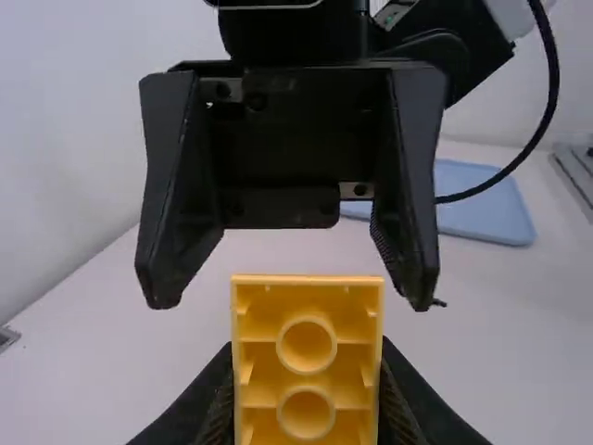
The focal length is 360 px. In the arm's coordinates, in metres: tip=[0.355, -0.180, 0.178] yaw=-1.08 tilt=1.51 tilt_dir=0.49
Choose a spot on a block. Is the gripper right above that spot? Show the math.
Block: at (308, 357)
Spot straight below the gripper: (306, 357)
Offset right in the image: about 0.001 m
Offset up in the image: about -0.011 m
Image right, in the arm's axes = (cos(yaw), sin(yaw)) = (cos(-1.08), sin(-1.08)) = (0.471, -0.882)
Image up, in the arm's axes = (-sin(yaw), cos(yaw)) = (0.882, 0.471)
Move = offset right * image right + offset up * image up = 0.001 * (0.471, -0.882) + (-0.011) * (0.882, 0.471) = (-0.009, -0.006) m
Target = tip + move = (0.355, -0.180) + (-0.009, -0.006) = (0.346, -0.186) m
Length of the move = sqrt((-0.009)^2 + (-0.006)^2) = 0.011 m
Lined up (within 0.02 m)? 0.011 < 0.02, so yes
